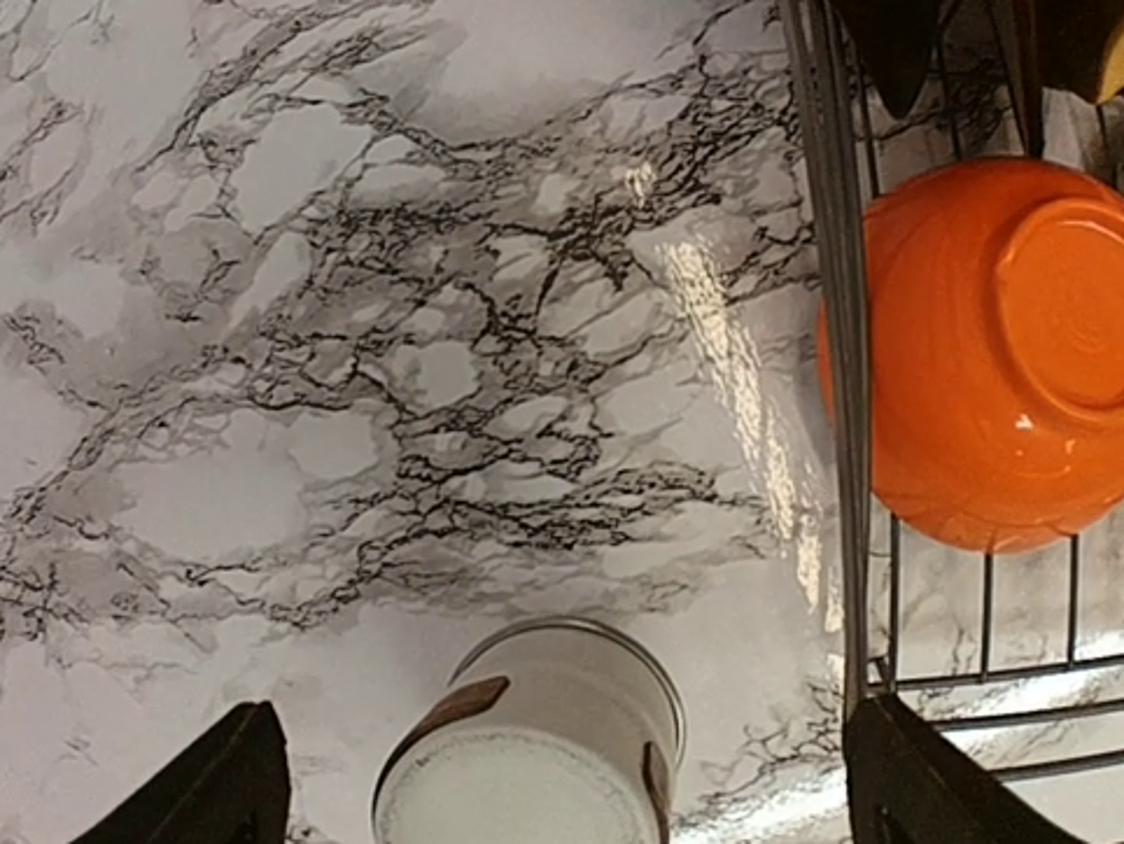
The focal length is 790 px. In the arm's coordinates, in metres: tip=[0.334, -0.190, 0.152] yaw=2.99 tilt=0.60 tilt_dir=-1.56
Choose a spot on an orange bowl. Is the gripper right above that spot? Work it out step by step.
Orange bowl: at (1008, 350)
Going straight down, the gripper lands at: (621, 594)
Gap right in the picture ≈ 0.093 m
Gap up in the picture ≈ 0.060 m
Picture right, in the arm's axes = (cos(yaw), sin(yaw)) = (cos(2.99), sin(2.99)) = (-0.989, 0.151)
Picture up, in the arm's axes = (-sin(yaw), cos(yaw)) = (-0.151, -0.989)
Move = gap right × picture right + gap up × picture up = 0.093 × (-0.989, 0.151) + 0.060 × (-0.151, -0.989) = (-0.101, -0.045) m
New position = tip + move = (0.334, -0.190) + (-0.101, -0.045) = (0.233, -0.235) m
Distance to move = √((-0.101)² + (-0.045)²) = 0.111 m
Lined up (within 0.02 m)? 0.111 ≥ 0.02, so no
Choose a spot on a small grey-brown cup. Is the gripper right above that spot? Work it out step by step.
Small grey-brown cup: at (525, 784)
Going straight down, the gripper lands at: (621, 594)
Gap right in the picture ≈ -0.017 m
Gap up in the picture ≈ -0.031 m
Picture right, in the arm's axes = (cos(yaw), sin(yaw)) = (cos(2.99), sin(2.99)) = (-0.989, 0.151)
Picture up, in the arm's axes = (-sin(yaw), cos(yaw)) = (-0.151, -0.989)
Move = gap right × picture right + gap up × picture up = -0.017 × (-0.989, 0.151) + (-0.031) × (-0.151, -0.989) = (0.021, 0.028) m
New position = tip + move = (0.334, -0.190) + (0.021, 0.028) = (0.355, -0.162) m
Distance to move = √(0.021² + 0.028²) = 0.035 m
Lined up (within 0.02 m)? 0.035 ≥ 0.02, so no
